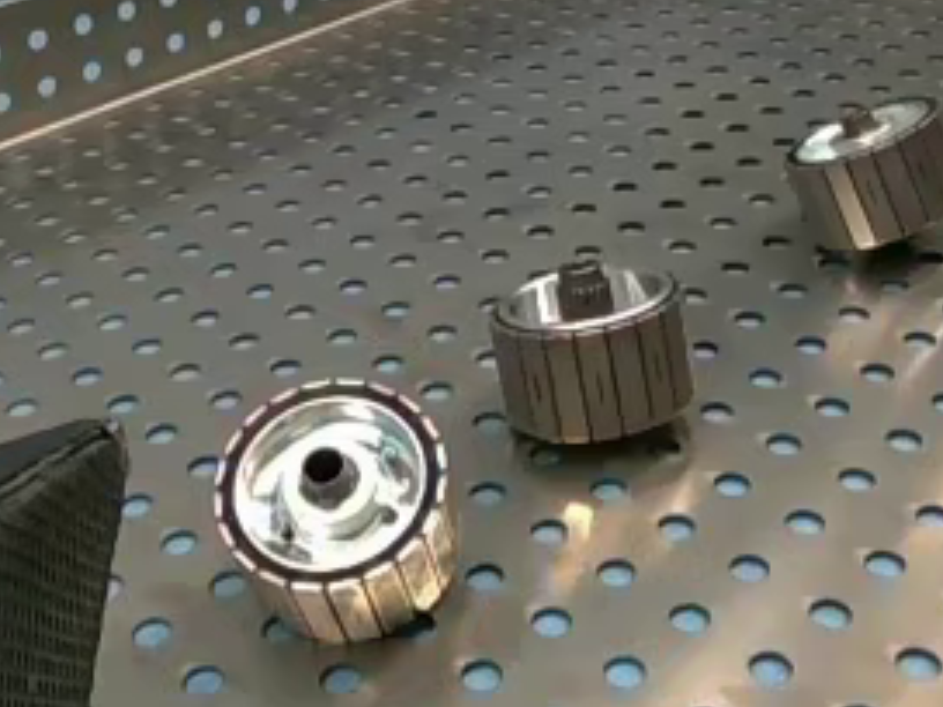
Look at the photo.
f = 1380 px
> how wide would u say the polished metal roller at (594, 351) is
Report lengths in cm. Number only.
3.6
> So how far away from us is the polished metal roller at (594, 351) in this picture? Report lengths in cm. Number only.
25.6
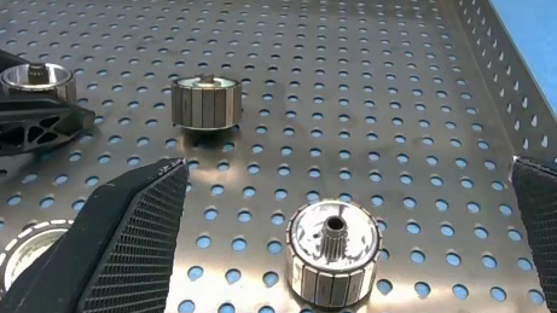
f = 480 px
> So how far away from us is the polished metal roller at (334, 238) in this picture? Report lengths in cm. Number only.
17.2
